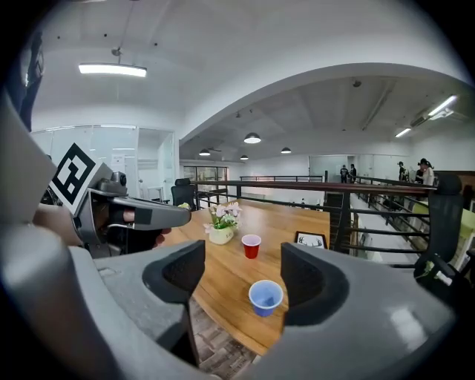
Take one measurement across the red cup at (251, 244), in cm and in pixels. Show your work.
Actual size ~ 9.5 cm
Edges: (251, 234), (251, 258)
Size in pixels = 258 - 234 = 24 px
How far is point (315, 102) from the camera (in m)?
2.807
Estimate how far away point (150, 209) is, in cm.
11.3
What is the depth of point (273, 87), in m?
1.096
